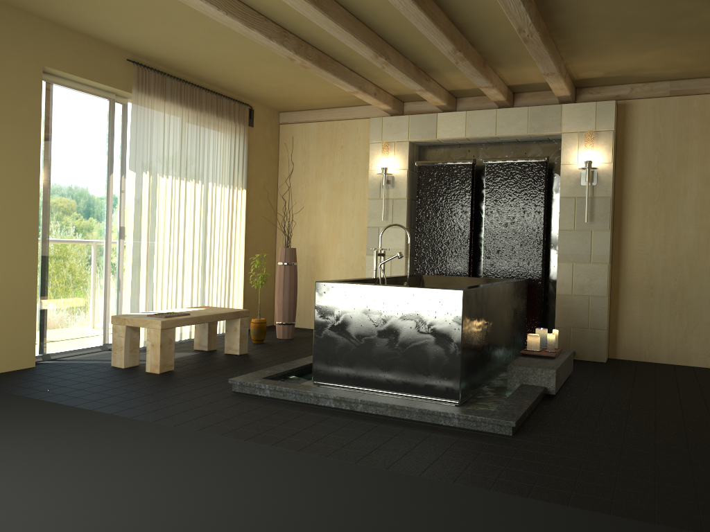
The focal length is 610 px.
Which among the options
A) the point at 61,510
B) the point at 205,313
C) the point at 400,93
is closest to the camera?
the point at 61,510

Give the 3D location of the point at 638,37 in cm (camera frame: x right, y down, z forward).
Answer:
(215, -167, 466)

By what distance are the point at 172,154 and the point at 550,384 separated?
4.01 meters

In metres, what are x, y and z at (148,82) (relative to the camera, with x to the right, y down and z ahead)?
(-1.89, -1.60, 5.64)

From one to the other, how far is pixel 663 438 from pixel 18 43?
5.02 meters

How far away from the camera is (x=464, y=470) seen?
9.14 ft

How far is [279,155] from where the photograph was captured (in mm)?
7652

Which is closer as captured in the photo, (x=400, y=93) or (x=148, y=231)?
(x=148, y=231)

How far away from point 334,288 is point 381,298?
36 cm

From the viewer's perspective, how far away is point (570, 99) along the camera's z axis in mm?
5993

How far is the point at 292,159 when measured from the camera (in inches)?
298

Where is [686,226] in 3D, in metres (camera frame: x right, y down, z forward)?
(3.07, -0.28, 5.69)

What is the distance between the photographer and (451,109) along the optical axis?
21.5ft

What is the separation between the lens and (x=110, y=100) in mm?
5492

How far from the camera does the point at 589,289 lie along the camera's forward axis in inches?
226

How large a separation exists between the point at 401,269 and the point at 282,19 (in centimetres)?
298

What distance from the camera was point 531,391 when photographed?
4.05 metres

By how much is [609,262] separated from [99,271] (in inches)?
183

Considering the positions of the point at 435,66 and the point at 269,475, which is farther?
the point at 435,66

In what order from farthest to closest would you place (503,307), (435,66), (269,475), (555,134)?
(555,134) > (435,66) > (503,307) > (269,475)

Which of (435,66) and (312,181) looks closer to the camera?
(435,66)

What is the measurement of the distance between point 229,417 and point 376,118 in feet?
13.6

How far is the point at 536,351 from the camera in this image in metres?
4.75
